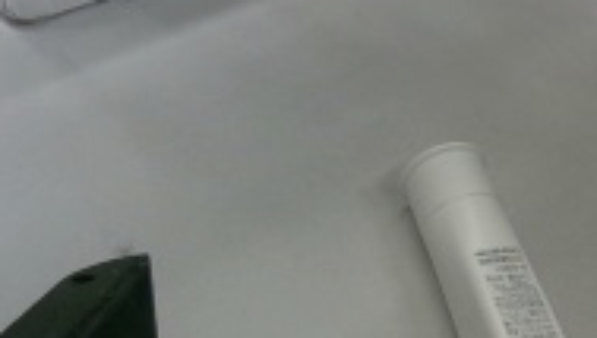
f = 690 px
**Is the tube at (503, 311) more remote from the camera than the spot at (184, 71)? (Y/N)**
N

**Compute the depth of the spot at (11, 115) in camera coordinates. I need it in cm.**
21.6 cm

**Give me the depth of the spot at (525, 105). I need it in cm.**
25.6 cm

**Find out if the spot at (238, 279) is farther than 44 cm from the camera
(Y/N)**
N

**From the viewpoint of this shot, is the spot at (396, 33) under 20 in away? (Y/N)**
Y

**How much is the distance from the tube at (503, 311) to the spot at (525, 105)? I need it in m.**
0.119 m

